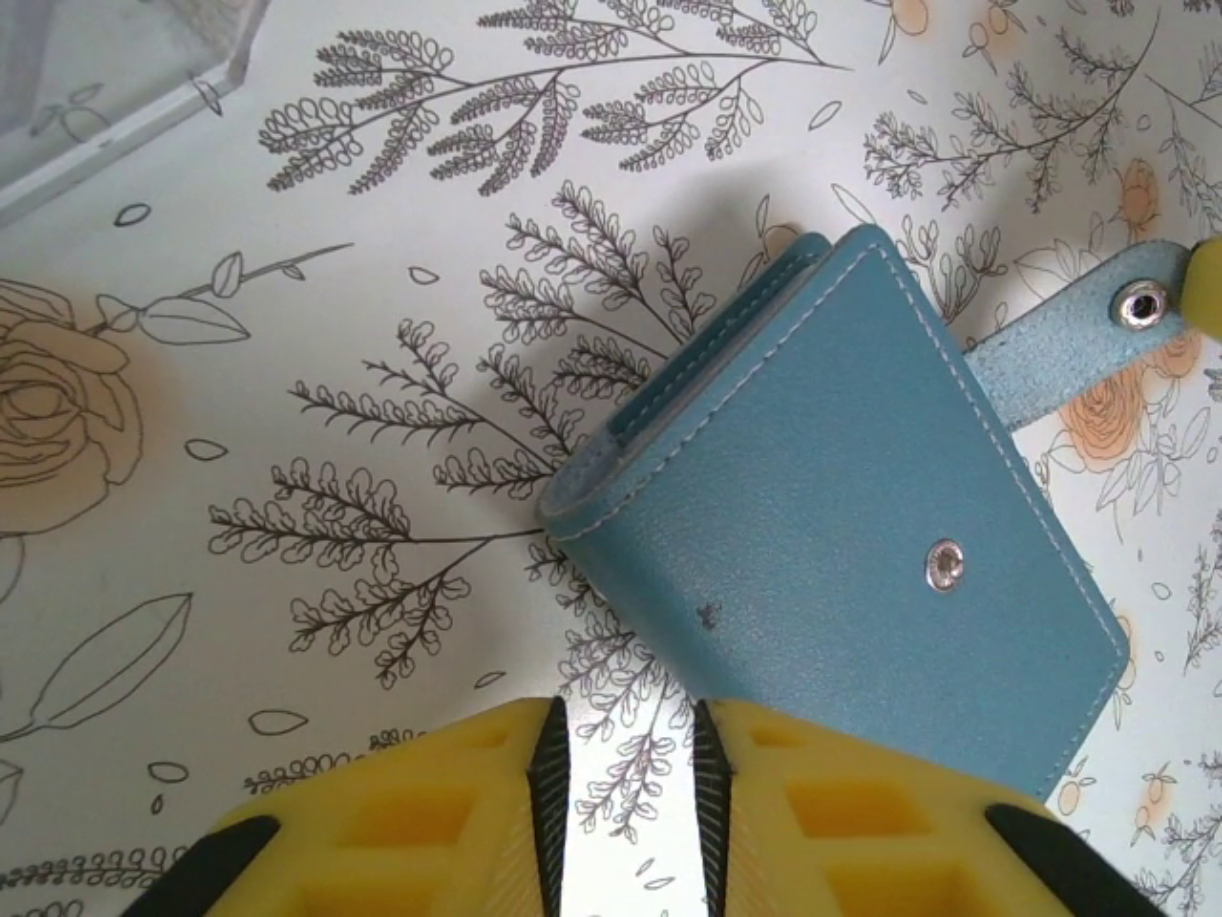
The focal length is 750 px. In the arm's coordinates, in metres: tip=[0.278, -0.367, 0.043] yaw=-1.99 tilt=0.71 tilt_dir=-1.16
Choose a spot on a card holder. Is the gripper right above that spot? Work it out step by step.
Card holder: pixel (812, 514)
Spot straight below the gripper: (548, 687)
Offset right in the picture ≈ 0.032 m
Offset up in the picture ≈ 0.026 m
Picture right, in the arm's axes = (cos(yaw), sin(yaw)) = (cos(-1.99), sin(-1.99)) = (-0.407, -0.913)
Picture up, in the arm's axes = (-sin(yaw), cos(yaw)) = (0.913, -0.407)
Move = offset right × picture right + offset up × picture up = 0.032 × (-0.407, -0.913) + 0.026 × (0.913, -0.407) = (0.011, -0.040) m
Target = tip + move = (0.278, -0.367) + (0.011, -0.040) = (0.289, -0.407) m
Distance to move = √(0.011² + (-0.040)²) = 0.041 m
Lined up (within 0.02 m)? 0.041 ≥ 0.02, so no
